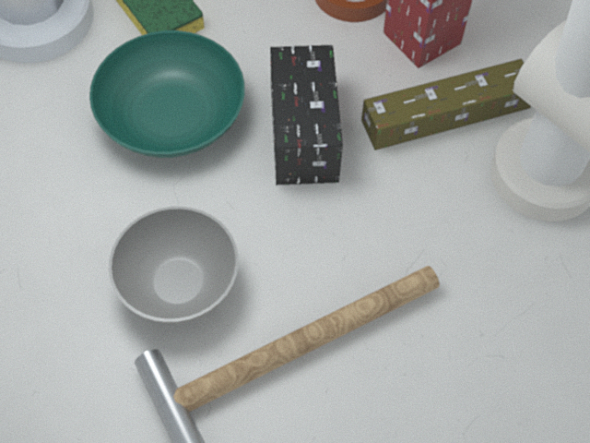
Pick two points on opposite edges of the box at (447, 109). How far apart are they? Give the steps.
Actual size ≈ 5.6 cm
Edge pixels: (439, 79), (452, 128)
Size in pixels = sqrt((452 - 439)^2 + (128 - 79)^2) = 51 px
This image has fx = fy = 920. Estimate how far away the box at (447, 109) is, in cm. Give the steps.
Distance = focal length * actual size / size in pixels = 920 * 5.6 / 51 = 101.0 cm
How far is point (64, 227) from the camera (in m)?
0.96
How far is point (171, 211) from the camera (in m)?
0.93
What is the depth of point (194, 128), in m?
1.02
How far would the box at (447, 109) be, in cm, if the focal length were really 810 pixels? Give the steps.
Distance = focal length * actual size / size in pixels = 810 * 5.6 / 51 = 88.9 cm
